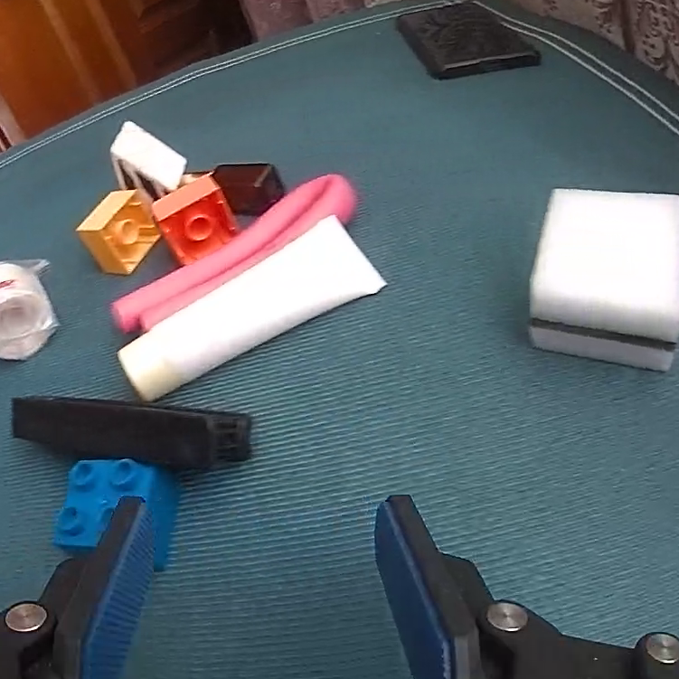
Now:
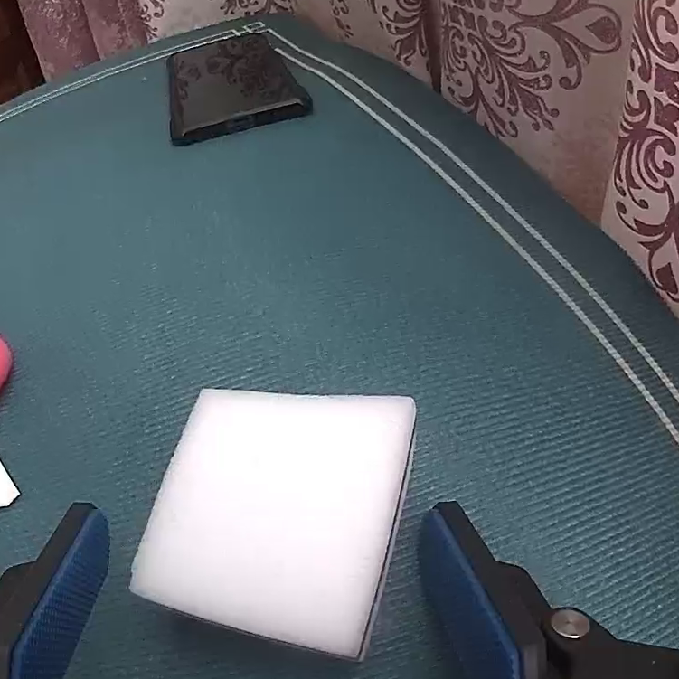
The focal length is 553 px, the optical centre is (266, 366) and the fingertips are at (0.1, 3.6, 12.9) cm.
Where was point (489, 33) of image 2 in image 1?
[677, 7]
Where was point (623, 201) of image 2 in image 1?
out of view
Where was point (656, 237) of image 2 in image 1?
out of view
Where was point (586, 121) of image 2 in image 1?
out of view
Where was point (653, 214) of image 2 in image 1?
out of view
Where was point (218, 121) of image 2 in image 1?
[469, 63]
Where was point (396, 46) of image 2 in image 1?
[600, 17]
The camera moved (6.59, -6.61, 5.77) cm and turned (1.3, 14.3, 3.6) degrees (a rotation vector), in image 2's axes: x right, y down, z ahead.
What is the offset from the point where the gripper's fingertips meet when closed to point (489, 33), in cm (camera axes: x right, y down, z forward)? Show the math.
Same point in image 1: (677, 7)
Lens distortion: too large to triangulate
Depth by eye ≈ 18.4 cm
Right of the camera ≈ 9.2 cm
Down from the camera ≈ -13.8 cm
Offset = (right, down, depth) - fingertips = (9.2, -13.8, 18.4) - (0.1, 3.6, 12.9) = (9.1, -17.4, 5.5) cm
Between the fingers? no
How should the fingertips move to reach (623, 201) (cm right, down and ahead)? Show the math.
Same point in image 1: out of view, so can't triangulate
Depth by eye ≈ 15.7 cm
Right of the camera ≈ 12.4 cm
Down from the camera ≈ -5.8 cm
Offset = (right, down, depth) - fingertips = (12.4, -5.8, 15.7) - (0.1, 3.6, 12.9) = (12.3, -9.4, 2.8) cm
Between the fingers? no
